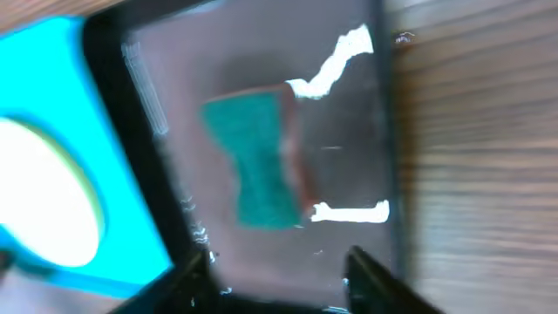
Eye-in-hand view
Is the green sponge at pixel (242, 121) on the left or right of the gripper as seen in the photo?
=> Left.
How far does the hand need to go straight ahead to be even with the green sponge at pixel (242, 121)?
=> 12.0 centimetres.
